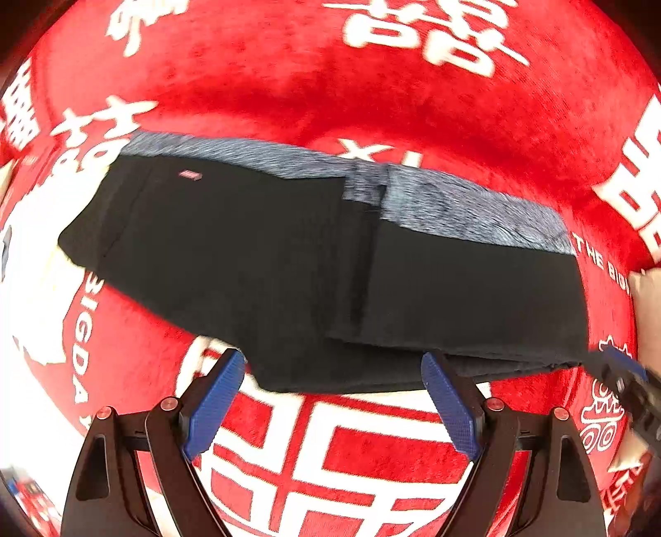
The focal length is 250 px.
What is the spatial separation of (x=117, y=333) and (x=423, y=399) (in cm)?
29.0

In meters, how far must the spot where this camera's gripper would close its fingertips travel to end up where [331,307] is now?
0.06

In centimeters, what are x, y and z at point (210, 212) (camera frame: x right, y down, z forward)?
(-11.4, -6.3, 21.3)

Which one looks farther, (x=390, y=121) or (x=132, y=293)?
(x=390, y=121)

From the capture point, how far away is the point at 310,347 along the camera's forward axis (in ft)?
0.58

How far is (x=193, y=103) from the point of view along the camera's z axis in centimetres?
25.4

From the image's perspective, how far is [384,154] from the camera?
260mm

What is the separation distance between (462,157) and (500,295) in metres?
0.18

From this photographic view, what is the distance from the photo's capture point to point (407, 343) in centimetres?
16.2

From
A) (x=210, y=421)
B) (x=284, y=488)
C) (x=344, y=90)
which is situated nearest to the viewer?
(x=210, y=421)

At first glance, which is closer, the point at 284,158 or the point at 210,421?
the point at 210,421

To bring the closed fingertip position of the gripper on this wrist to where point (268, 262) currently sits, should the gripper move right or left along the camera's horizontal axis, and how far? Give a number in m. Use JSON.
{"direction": "left", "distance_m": 0.051}

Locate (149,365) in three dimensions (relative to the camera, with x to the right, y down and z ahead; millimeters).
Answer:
(-173, 81, 187)

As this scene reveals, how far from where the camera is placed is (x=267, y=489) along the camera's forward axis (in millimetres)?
159

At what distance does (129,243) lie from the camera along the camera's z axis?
0.630ft

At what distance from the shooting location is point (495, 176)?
0.25 m

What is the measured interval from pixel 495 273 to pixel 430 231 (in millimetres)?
63

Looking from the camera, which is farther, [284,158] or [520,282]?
[284,158]

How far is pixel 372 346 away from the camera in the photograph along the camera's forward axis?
0.557 feet

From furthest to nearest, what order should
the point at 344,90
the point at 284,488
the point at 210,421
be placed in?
the point at 344,90 > the point at 284,488 > the point at 210,421

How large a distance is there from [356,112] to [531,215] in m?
0.22

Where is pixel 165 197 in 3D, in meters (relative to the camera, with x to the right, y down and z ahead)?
(-0.171, -0.084, 0.211)

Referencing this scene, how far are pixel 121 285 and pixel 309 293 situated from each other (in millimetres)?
182

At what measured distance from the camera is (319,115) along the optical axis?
0.854ft

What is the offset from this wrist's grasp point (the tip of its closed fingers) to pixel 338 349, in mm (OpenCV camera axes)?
(4, 15, 45)

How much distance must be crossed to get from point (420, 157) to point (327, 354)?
235mm

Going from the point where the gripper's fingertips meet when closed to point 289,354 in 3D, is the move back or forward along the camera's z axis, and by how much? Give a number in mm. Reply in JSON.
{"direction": "forward", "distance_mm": 44}
